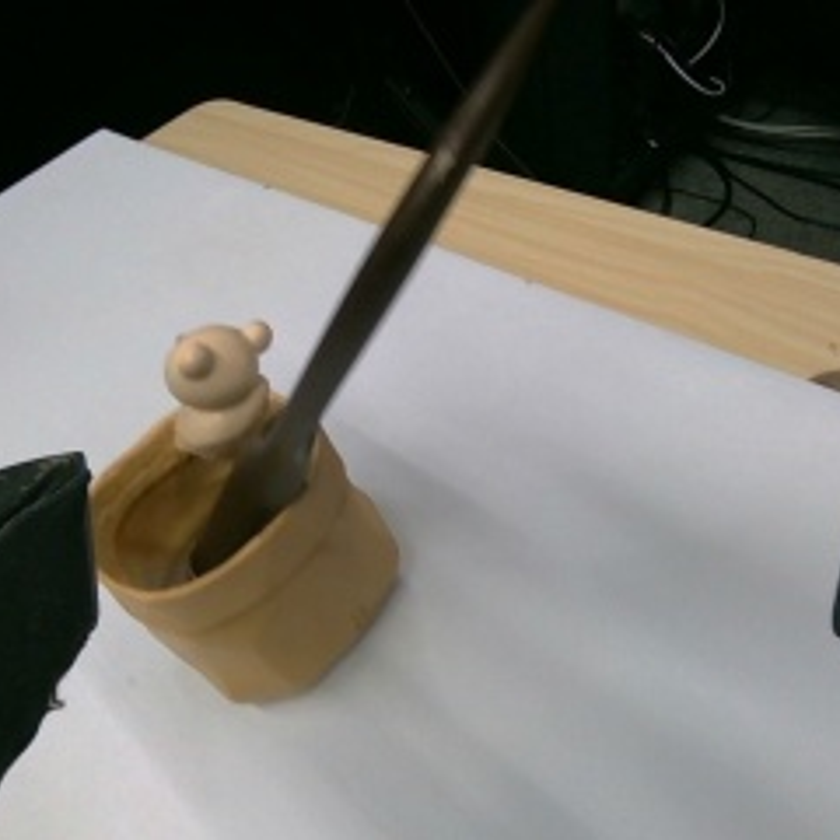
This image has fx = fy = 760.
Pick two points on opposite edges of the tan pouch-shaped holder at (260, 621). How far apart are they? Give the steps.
Physical span ≈ 9.3 cm
Opposite edges: (140, 437), (347, 645)
Apparent span = √((347 - 140)² + (645 - 437)²) = 293 px
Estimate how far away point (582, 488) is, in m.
0.281
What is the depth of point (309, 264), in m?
0.413
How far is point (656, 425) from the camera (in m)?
0.292
